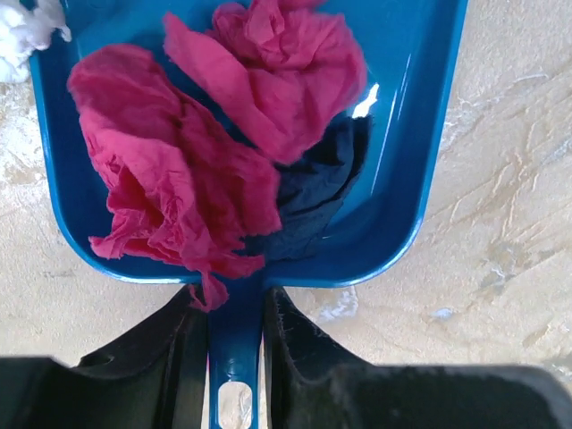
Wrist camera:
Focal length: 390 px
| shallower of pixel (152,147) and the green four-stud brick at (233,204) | not in this picture |
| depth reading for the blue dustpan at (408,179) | 12.7 cm |
